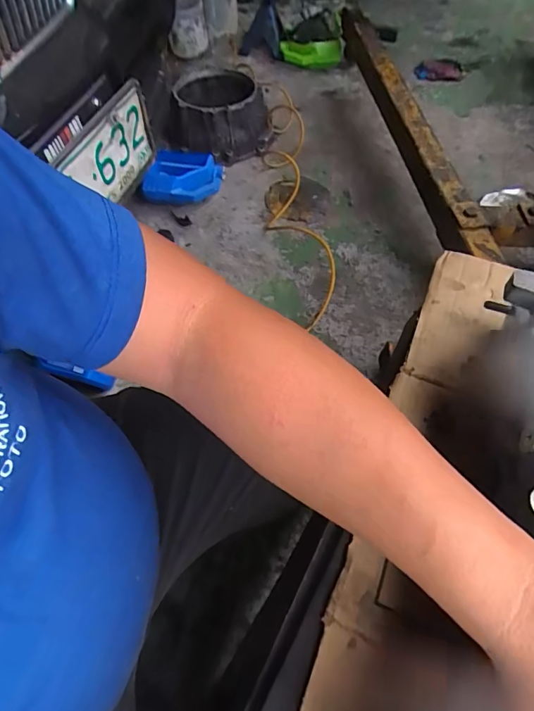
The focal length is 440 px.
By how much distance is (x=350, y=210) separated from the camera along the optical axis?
126.6cm

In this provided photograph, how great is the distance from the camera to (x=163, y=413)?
52.1 centimetres

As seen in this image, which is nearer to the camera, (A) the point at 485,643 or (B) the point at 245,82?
(A) the point at 485,643

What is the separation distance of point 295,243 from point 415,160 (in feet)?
1.239

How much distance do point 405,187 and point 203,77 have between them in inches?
27.08

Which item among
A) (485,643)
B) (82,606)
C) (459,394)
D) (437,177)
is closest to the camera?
(485,643)

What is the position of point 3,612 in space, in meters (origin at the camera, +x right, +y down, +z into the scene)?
(-0.141, 0.137, 0.232)

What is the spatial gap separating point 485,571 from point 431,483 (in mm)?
41

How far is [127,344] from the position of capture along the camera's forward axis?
9.36 inches

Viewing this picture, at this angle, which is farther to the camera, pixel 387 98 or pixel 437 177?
pixel 387 98

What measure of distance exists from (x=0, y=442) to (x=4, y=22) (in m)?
0.653

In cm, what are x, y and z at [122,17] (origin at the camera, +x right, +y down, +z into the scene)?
(-32.4, -75.7, 97.3)

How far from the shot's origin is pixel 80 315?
21.6 centimetres

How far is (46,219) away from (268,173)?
1.174 m

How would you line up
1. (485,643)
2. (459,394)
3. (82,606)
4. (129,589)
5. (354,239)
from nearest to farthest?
(485,643) → (82,606) → (129,589) → (459,394) → (354,239)

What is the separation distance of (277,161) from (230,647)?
1.171 metres

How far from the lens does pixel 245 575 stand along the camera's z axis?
0.748m

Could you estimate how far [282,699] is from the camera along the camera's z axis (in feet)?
1.043

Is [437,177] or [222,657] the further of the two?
[437,177]

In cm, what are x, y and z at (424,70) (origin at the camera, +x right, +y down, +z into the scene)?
(54.7, -99.1, 151.3)

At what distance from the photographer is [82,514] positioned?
0.936 ft

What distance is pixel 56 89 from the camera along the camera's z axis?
2.328 ft

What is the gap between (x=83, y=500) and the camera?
289mm
